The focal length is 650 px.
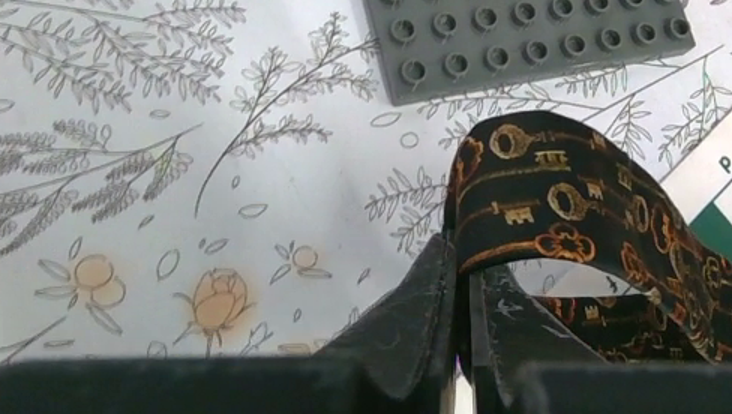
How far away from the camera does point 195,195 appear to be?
0.734 ft

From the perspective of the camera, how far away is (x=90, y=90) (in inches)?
8.92

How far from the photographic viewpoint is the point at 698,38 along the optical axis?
0.25 meters

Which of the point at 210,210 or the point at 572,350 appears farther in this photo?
the point at 210,210

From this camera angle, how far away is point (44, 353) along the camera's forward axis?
0.21 metres

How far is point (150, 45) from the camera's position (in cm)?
23.1

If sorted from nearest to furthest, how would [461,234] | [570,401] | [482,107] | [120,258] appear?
1. [570,401]
2. [461,234]
3. [120,258]
4. [482,107]

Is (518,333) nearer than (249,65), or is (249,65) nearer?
(518,333)

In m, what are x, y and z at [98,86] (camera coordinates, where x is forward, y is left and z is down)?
(0.227, 0.087, -0.040)

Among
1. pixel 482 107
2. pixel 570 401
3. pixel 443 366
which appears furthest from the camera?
pixel 482 107

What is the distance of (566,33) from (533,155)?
0.13 meters

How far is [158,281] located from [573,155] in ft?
0.47

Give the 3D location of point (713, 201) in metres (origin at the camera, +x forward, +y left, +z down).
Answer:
(0.240, -0.139, -0.002)

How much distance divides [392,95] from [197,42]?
0.228ft

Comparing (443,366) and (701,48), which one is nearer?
(443,366)

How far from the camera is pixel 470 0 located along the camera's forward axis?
0.774 ft

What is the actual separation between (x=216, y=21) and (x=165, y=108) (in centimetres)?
3.6

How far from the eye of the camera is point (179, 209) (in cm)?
22.2

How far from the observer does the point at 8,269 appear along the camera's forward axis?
0.21 metres

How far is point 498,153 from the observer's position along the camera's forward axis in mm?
137

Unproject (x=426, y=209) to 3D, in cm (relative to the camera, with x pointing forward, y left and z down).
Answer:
(23.0, -2.2, 0.1)

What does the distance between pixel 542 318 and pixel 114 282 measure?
0.16m
